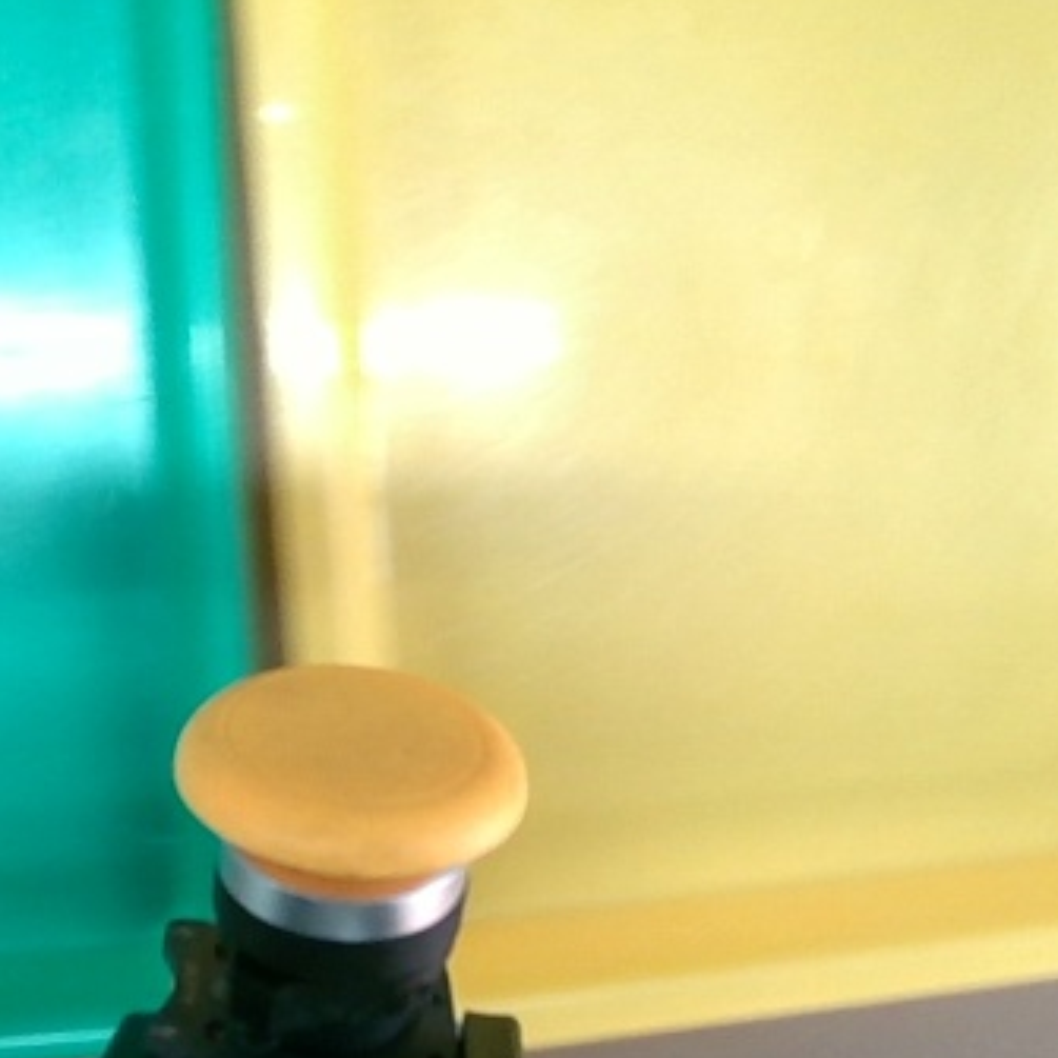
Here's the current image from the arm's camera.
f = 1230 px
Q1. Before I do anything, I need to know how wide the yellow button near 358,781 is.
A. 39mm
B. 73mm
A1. A

